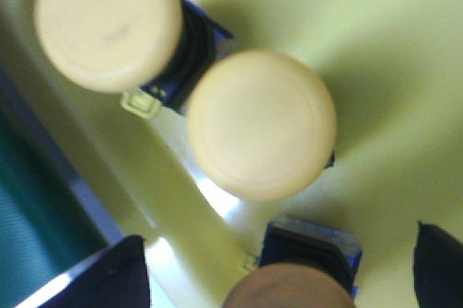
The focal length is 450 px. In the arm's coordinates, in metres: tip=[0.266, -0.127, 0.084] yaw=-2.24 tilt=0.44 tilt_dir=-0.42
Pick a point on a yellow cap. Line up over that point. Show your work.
Yellow cap: at (109, 14)
Spot straight below the gripper: (288, 266)
Error right in the image ≈ -0.044 m
Error up in the image ≈ 0.067 m
Image right, in the arm's axes = (cos(yaw), sin(yaw)) = (cos(-2.24), sin(-2.24)) = (-0.620, -0.784)
Image up, in the arm's axes = (-sin(yaw), cos(yaw)) = (0.784, -0.620)
Move = error right × image right + error up × image up = -0.044 × (-0.620, -0.784) + 0.067 × (0.784, -0.620) = (0.080, -0.007) m
Target = tip + move = (0.266, -0.127) + (0.080, -0.007) = (0.346, -0.134) m
Distance to move = √(0.080² + (-0.007)²) = 0.080 m
Lined up to begin with (within 0.02 m)? 0.080 ≥ 0.02, so no
